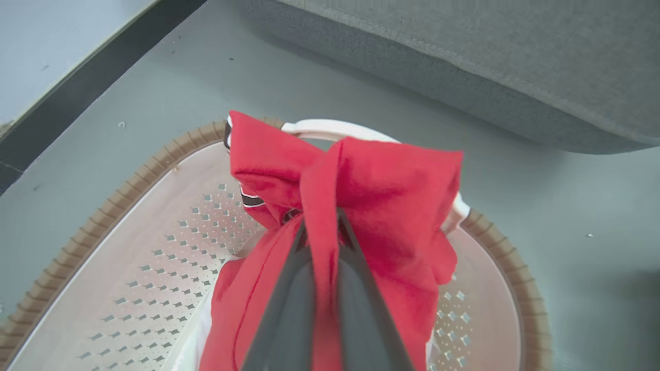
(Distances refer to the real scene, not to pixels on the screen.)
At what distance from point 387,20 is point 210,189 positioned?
7.96 inches

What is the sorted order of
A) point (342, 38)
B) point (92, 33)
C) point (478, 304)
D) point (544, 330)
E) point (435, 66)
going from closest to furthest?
1. point (544, 330)
2. point (478, 304)
3. point (435, 66)
4. point (342, 38)
5. point (92, 33)

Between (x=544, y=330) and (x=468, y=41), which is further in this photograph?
(x=468, y=41)

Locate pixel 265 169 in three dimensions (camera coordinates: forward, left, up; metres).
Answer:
(0.107, 0.027, 0.004)

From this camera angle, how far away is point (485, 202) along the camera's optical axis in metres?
0.299

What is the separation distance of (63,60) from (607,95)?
550 mm

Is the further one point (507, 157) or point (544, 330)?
point (507, 157)

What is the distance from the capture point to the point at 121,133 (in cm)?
32.3

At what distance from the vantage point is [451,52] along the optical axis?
0.697ft

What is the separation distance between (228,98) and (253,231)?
8.13 inches

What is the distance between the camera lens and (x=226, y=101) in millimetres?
352

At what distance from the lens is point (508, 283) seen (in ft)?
0.391

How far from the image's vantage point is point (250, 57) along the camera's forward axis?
15.10 inches

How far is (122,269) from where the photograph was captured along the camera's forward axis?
0.151 meters

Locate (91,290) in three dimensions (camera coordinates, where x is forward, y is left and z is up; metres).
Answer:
(0.138, 0.138, -0.064)

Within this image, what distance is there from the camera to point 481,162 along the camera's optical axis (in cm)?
32.1

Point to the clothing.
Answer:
[386, 206]

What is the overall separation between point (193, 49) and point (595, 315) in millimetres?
626
